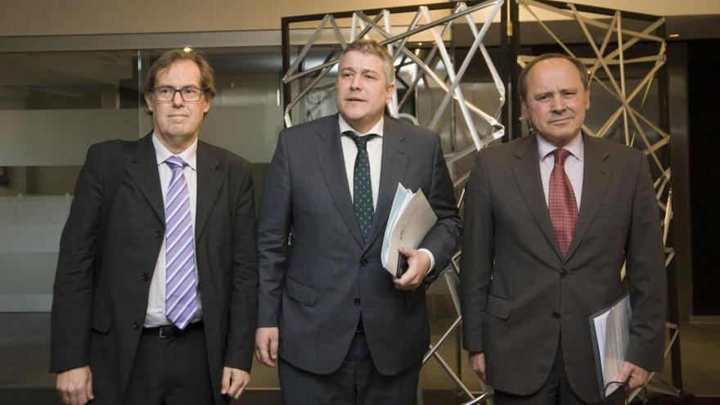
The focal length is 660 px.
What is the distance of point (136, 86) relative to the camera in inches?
184

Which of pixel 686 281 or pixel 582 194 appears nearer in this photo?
pixel 582 194

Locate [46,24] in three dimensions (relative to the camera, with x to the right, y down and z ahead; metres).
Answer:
(-2.16, -1.23, 4.56)

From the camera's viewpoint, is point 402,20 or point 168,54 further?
point 402,20

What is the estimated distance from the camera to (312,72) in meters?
3.97

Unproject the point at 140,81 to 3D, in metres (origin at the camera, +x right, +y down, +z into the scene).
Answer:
(-1.54, -0.85, 4.66)

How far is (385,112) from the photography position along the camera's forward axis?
11.7 feet

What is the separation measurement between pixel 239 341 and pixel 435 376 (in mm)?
2858

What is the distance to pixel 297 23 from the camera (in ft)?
14.8

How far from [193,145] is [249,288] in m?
0.47

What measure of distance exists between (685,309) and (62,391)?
20.2ft

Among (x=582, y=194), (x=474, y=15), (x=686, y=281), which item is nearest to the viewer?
(x=582, y=194)

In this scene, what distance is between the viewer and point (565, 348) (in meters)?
1.90

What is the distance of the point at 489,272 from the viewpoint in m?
2.03

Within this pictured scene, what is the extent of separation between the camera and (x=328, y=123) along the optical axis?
209 centimetres

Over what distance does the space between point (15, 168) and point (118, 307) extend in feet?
11.1

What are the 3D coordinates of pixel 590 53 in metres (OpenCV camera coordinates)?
(1.99, -1.29, 5.73)

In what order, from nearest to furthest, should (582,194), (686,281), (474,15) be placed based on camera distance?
(582,194), (474,15), (686,281)

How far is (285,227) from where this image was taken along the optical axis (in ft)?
6.61

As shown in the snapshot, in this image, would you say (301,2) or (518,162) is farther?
(301,2)

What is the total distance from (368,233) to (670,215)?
2.69m

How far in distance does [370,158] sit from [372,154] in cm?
2

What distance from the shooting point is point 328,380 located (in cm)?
196
